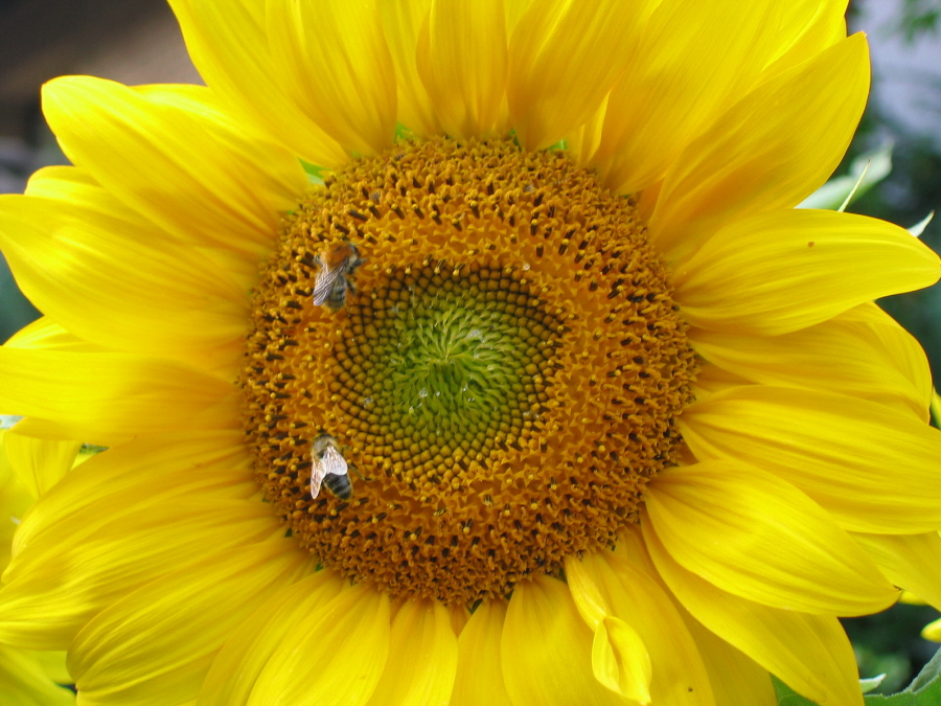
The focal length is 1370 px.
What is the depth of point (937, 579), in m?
0.256
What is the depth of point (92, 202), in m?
0.282
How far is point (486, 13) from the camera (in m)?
0.265
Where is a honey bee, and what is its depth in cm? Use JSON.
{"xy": [329, 468], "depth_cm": 27.0}
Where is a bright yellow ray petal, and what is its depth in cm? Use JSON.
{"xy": [166, 162], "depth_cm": 28.0}
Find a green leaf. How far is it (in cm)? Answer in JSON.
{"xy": [853, 181], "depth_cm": 34.6}
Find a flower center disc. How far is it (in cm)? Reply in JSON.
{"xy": [464, 367], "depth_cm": 28.1}
